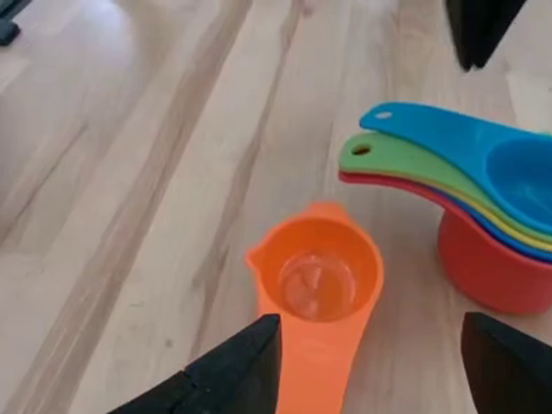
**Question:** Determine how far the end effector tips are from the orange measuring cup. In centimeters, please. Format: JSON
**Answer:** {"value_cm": 12.7}

